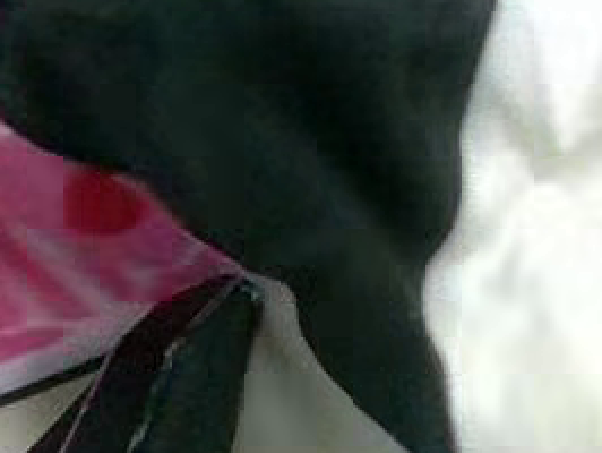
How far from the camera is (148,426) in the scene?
0.089m

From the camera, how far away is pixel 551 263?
0.103 m

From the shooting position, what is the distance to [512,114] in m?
0.098

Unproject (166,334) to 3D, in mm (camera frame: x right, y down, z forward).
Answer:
(-12, 9, 86)

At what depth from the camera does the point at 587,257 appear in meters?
0.105

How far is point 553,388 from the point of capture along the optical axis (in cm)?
9.8

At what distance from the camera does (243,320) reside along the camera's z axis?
10.1cm

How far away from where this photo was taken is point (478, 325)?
0.099m

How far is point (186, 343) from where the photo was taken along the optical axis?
83 mm

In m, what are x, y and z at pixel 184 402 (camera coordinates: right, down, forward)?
(-0.010, 0.016, 0.088)

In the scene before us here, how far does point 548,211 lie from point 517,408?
2.3 centimetres

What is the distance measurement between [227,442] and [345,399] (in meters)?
0.014

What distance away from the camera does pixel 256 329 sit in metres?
0.106

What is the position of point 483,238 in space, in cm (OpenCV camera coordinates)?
(2.0, 0.1, 9.9)
